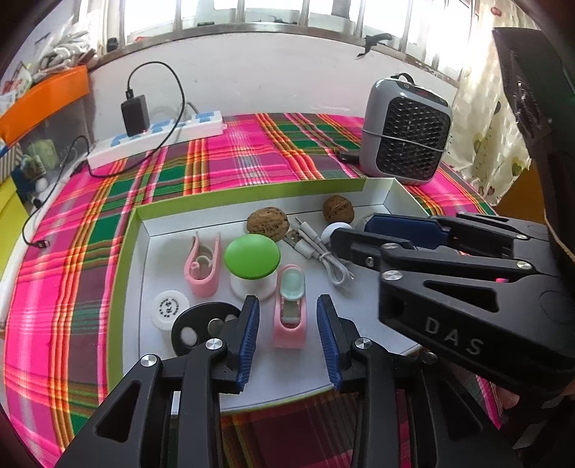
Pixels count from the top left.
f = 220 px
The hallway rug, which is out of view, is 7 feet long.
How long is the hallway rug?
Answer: 7 feet
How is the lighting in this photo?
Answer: Bright, with daylight from behind
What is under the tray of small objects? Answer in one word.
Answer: Cloth
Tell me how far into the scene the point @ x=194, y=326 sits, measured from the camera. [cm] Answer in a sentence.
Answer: It's 10.2 cm away.
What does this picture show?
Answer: A black gripper reaches over a white tray with a green rim that holds small objects, on a table with a striped, colorful cloth.
